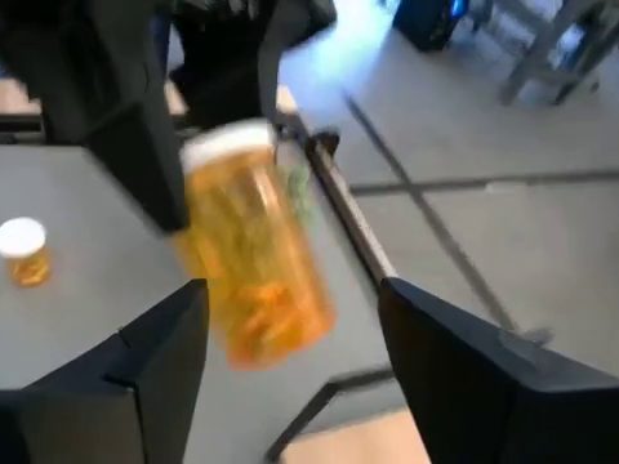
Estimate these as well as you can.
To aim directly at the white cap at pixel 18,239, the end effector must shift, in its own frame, down.
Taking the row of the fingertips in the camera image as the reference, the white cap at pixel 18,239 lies above it.
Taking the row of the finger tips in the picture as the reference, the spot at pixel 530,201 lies above it.
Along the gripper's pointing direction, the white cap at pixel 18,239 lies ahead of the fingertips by 0.288 meters.
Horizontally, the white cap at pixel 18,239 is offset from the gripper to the left.
